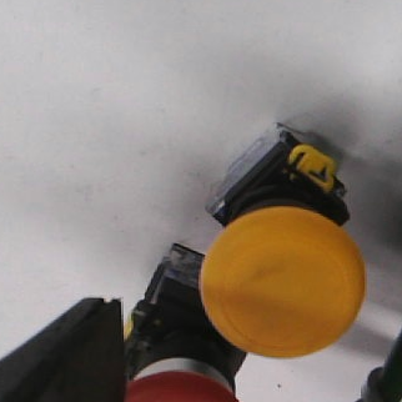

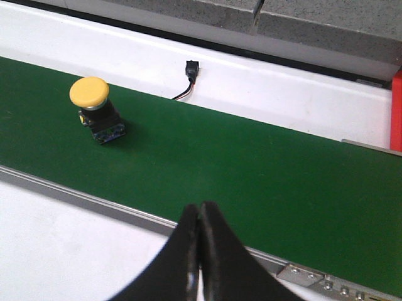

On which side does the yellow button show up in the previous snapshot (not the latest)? right
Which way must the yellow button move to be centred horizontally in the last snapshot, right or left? right
